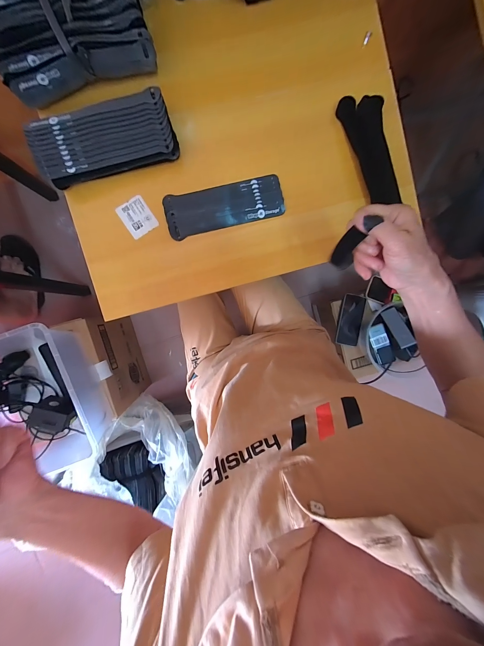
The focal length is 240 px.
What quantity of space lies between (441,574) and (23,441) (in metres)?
0.348

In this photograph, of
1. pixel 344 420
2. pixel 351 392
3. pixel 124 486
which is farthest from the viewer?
pixel 124 486

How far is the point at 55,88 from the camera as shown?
340 millimetres

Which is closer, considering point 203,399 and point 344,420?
point 344,420

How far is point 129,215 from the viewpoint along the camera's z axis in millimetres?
395

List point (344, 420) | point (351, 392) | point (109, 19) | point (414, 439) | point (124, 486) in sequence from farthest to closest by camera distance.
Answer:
point (124, 486) → point (109, 19) → point (351, 392) → point (344, 420) → point (414, 439)

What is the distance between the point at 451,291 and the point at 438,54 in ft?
3.588

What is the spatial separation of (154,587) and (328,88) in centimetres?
71.2

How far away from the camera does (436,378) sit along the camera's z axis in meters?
0.351

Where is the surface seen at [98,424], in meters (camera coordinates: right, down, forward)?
(-0.323, 0.229, 0.531)

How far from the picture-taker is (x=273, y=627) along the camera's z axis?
0.128 metres

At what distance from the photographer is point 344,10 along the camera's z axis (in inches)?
15.80

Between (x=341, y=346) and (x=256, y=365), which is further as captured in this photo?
(x=341, y=346)

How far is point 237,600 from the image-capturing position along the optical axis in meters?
0.137

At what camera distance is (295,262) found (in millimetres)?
424

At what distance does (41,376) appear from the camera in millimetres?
611

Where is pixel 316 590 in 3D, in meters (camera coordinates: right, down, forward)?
(0.044, 0.157, 0.138)

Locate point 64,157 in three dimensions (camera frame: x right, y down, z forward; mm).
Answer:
(-262, -244, 347)

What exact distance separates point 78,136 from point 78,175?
52 millimetres

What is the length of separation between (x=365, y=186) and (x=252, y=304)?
0.973 ft

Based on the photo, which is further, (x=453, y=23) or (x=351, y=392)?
(x=453, y=23)

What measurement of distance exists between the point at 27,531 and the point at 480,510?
1.245 ft

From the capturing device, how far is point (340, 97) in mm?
402
